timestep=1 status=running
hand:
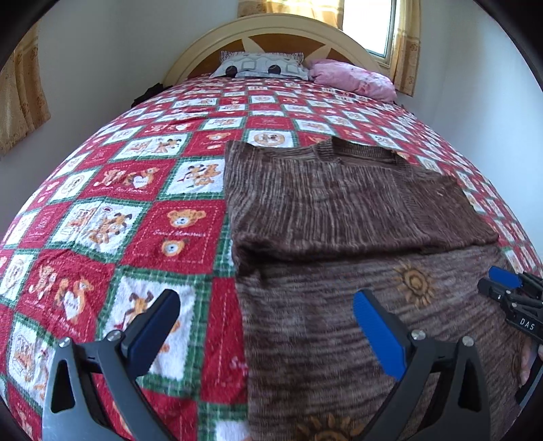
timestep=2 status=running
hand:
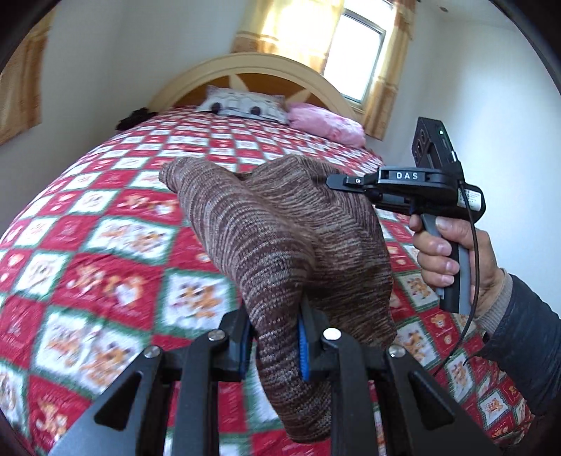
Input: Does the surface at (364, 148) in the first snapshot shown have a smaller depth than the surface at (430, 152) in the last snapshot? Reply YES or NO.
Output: NO
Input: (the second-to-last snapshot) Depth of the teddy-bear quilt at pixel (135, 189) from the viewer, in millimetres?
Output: 235mm
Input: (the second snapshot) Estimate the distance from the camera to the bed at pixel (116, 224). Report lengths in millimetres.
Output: 282mm
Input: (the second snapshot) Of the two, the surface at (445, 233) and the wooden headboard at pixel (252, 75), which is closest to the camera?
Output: the surface at (445, 233)
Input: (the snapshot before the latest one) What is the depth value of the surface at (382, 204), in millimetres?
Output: 225mm
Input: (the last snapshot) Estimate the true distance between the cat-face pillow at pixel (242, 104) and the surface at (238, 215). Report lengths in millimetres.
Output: 1459mm
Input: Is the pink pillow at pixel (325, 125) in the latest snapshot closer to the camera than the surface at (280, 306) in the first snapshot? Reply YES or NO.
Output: NO
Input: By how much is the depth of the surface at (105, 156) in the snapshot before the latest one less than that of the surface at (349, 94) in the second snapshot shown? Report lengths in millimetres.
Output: 1304mm
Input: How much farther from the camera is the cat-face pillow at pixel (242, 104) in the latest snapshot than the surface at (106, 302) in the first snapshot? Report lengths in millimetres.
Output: 1108mm
